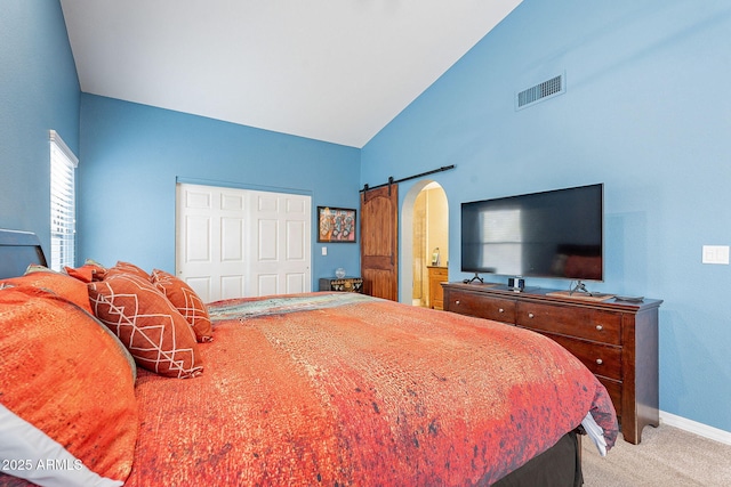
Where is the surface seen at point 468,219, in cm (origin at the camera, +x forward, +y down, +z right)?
(349, -25, 108)

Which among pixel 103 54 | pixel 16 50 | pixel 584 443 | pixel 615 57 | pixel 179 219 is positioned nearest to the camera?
pixel 16 50

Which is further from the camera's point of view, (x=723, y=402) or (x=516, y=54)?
(x=516, y=54)

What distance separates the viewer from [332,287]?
4883 mm

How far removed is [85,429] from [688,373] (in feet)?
10.5

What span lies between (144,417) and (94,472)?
183mm

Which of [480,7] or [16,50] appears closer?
[16,50]

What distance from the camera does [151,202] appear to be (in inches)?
157

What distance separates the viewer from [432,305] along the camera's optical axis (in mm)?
6219

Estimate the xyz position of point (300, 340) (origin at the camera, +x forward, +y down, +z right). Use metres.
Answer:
(1.41, 0.41, -0.27)

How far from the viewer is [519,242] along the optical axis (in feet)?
9.93

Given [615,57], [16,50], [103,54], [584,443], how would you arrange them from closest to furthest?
[16,50] → [584,443] → [615,57] → [103,54]

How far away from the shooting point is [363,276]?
17.8 ft

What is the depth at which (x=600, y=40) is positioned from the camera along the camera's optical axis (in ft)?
8.91

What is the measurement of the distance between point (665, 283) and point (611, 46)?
1882 mm

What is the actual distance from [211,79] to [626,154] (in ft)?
13.1

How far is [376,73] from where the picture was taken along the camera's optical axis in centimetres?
395

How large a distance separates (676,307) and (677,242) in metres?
0.45

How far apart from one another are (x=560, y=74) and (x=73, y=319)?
368 centimetres

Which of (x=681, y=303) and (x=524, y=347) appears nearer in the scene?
(x=524, y=347)

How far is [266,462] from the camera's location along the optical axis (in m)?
0.73

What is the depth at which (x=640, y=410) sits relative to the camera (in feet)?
6.98

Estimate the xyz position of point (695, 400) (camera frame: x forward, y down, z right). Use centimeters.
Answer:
(222, 105, 219)
